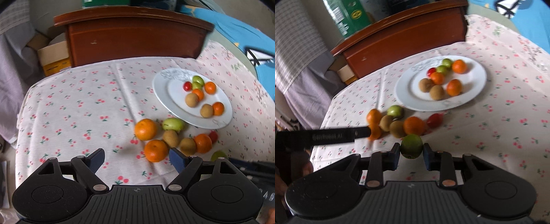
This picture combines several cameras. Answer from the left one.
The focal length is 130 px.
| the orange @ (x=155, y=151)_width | 0.035 m |
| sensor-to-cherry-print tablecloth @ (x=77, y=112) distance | 0.225 m |
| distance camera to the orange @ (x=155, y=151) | 0.168 m |
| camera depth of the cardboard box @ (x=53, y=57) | 0.354 m |
